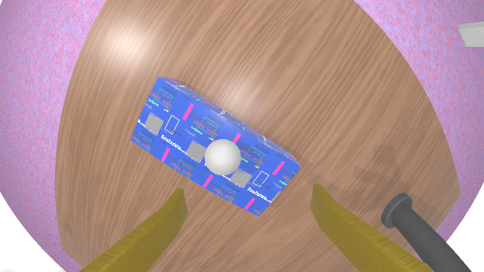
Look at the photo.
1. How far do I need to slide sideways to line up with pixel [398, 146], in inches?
11 in right
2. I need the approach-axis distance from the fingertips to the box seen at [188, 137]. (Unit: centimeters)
approximately 12 cm
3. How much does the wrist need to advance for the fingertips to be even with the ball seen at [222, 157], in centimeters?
approximately 8 cm
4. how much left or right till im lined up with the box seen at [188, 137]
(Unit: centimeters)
7 cm left
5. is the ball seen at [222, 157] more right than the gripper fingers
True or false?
false
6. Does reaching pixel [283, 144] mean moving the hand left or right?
right
